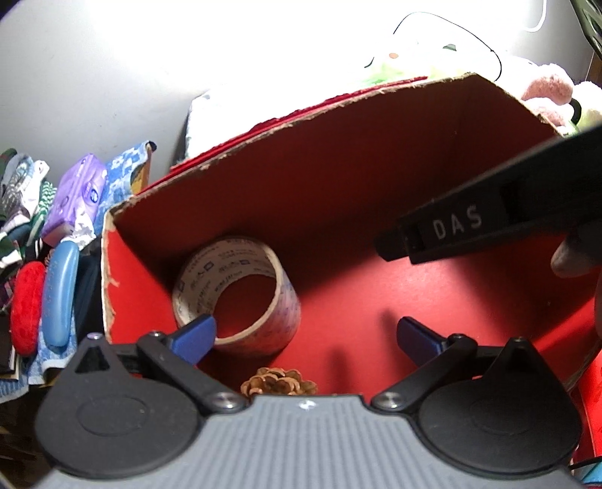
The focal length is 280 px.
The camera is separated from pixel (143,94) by 450 millimeters.
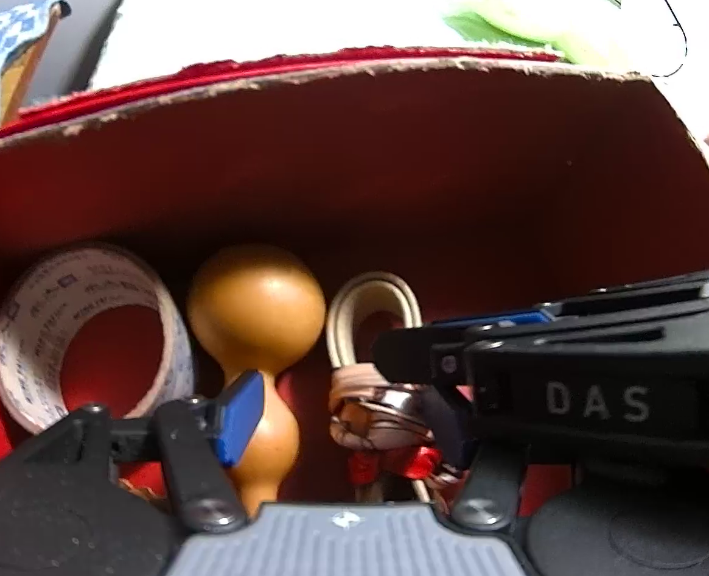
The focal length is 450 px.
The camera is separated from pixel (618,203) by 196 millimeters.
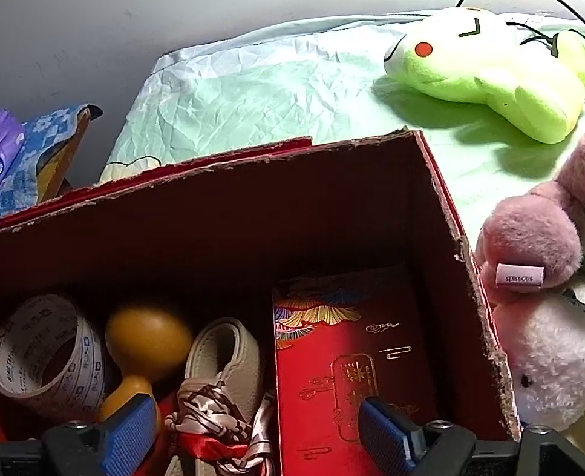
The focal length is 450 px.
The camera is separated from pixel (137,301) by 272 millimeters.
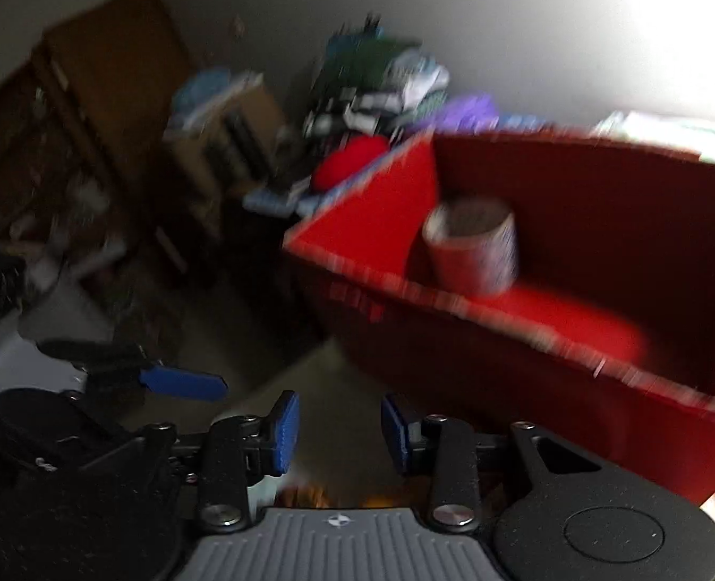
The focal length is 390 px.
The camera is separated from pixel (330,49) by 1040 millimeters.
